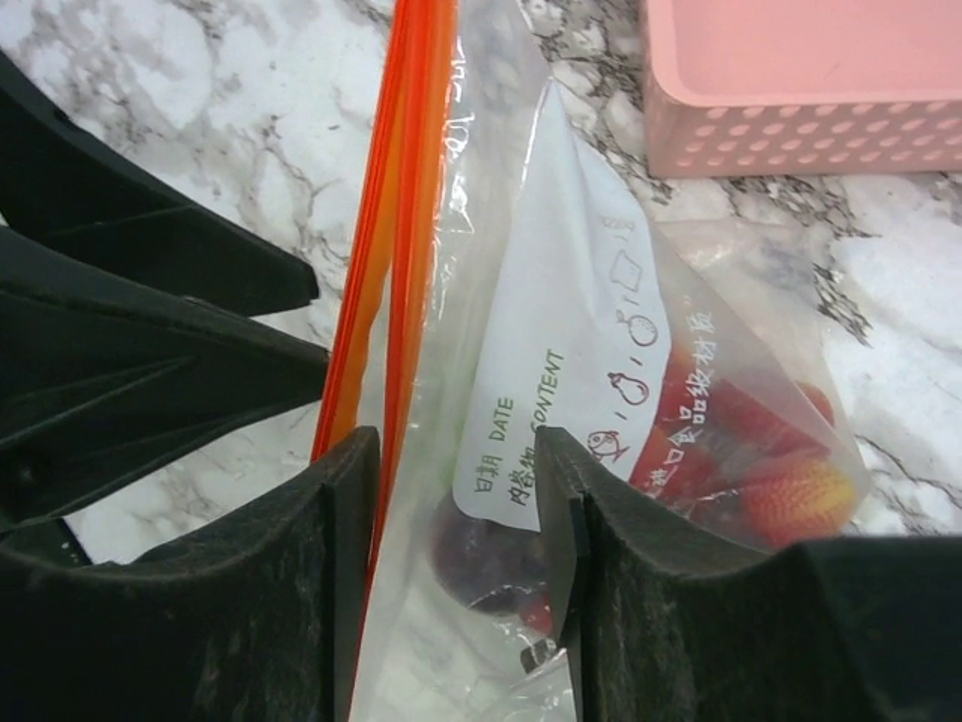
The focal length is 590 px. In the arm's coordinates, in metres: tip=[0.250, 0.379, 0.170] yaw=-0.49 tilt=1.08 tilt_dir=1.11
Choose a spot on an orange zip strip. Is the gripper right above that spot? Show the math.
Orange zip strip: pixel (394, 226)
Going straight down, the gripper lands at: (463, 441)
Error right in the image ≈ -0.011 m
Error up in the image ≈ 0.044 m
Image right, in the arm's axes = (cos(yaw), sin(yaw)) = (cos(-0.49), sin(-0.49)) = (0.882, -0.471)
Image up, in the arm's axes = (-sin(yaw), cos(yaw)) = (0.471, 0.882)
Move = error right × image right + error up × image up = -0.011 × (0.882, -0.471) + 0.044 × (0.471, 0.882) = (0.011, 0.044) m
Target = tip + move = (0.250, 0.379) + (0.011, 0.044) = (0.261, 0.423) m
Distance to move = √(0.011² + 0.044²) = 0.045 m
Lined up (within 0.02 m)? 0.045 ≥ 0.02, so no
